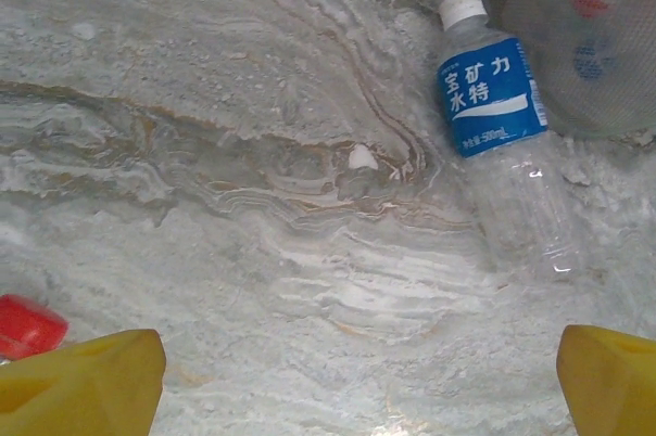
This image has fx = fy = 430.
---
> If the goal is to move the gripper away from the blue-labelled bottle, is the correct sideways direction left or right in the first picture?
left
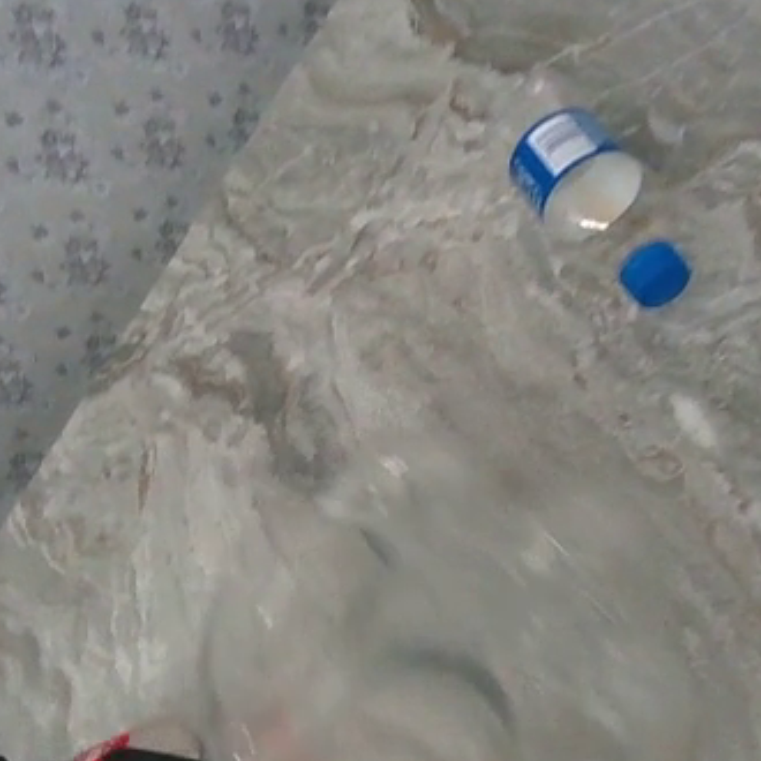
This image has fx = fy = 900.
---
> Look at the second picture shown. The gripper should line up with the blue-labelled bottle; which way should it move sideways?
right
